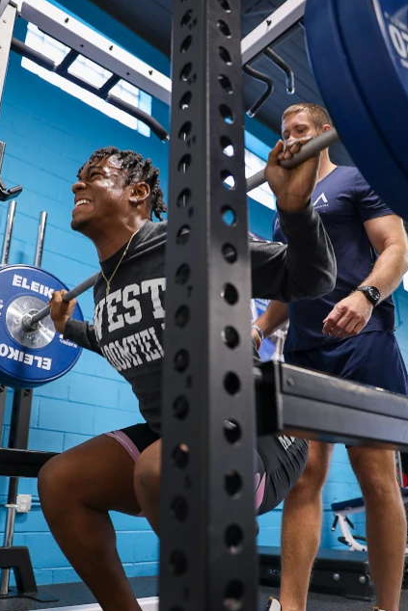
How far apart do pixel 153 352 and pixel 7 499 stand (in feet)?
6.11

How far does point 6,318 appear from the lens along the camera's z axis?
2055 mm

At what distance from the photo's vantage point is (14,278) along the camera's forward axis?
2106 mm

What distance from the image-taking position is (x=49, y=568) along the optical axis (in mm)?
2719

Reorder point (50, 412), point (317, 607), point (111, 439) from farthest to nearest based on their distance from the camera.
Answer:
1. point (50, 412)
2. point (317, 607)
3. point (111, 439)

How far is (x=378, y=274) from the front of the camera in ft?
4.70

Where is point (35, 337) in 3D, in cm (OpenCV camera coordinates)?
(-67, 13, 212)

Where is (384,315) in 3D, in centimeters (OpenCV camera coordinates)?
(51, 3, 155)

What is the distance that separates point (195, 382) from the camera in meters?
0.55

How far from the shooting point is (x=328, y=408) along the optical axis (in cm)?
66

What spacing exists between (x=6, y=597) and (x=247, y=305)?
2.23 metres

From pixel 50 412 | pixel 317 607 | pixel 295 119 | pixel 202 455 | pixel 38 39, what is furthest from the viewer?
pixel 38 39

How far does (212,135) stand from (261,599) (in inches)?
104

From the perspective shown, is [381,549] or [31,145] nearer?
[381,549]

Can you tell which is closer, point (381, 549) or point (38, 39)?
point (381, 549)

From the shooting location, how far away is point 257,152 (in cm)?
522

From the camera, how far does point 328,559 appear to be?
2828mm

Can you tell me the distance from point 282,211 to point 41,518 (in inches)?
98.2

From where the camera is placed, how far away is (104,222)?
1.45 metres

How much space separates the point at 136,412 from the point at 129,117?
2.06 metres

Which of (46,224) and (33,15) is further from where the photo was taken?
(46,224)

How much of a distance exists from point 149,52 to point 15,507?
3370 millimetres

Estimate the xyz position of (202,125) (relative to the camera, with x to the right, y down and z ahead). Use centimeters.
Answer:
(0, -22, 66)
